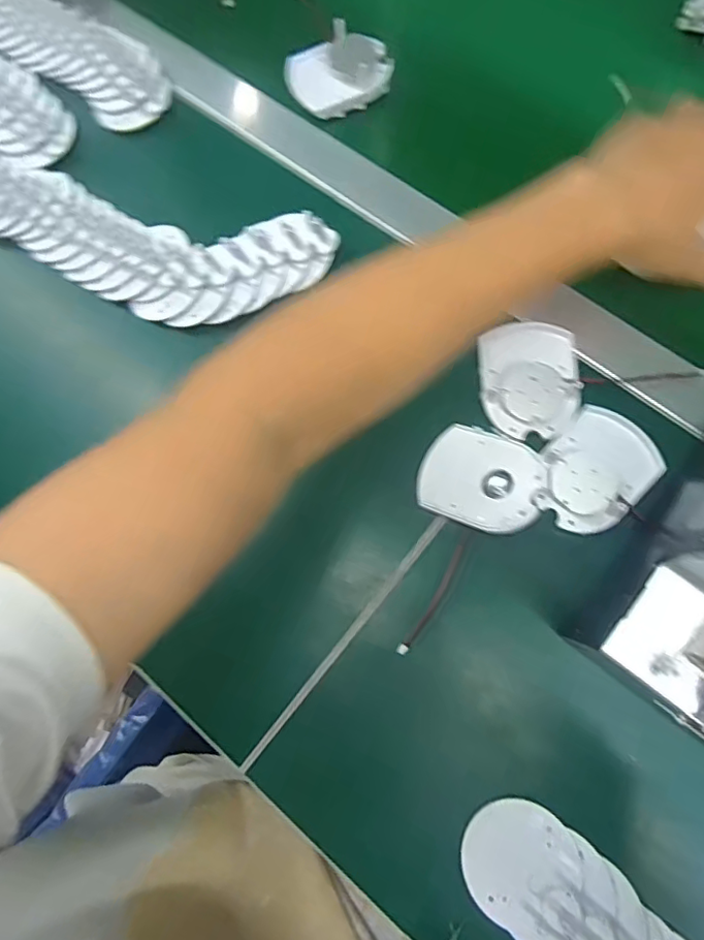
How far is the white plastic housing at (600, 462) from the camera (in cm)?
35.8
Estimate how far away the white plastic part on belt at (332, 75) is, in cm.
45.6
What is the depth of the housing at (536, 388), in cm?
37.6
